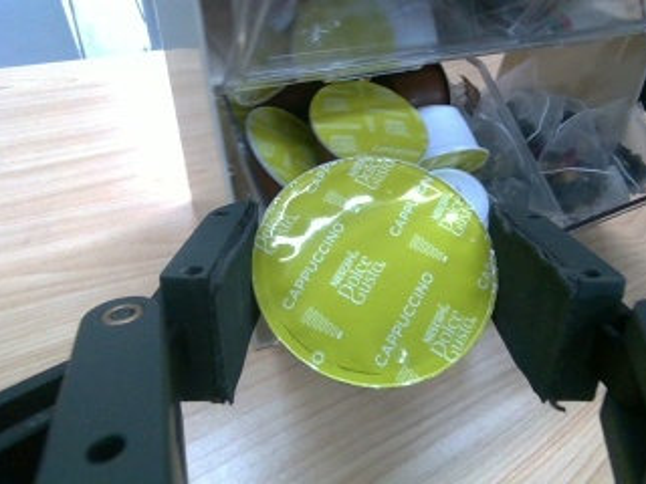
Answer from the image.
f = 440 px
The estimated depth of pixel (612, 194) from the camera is 221 millimeters.
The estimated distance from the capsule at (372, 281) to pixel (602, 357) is 40 millimeters.
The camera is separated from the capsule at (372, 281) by 81 millimeters.
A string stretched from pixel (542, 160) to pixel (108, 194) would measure 267 millimeters.
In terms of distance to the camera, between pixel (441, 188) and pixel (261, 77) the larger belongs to pixel (261, 77).
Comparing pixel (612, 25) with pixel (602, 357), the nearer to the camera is pixel (602, 357).
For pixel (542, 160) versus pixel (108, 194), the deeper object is pixel (108, 194).
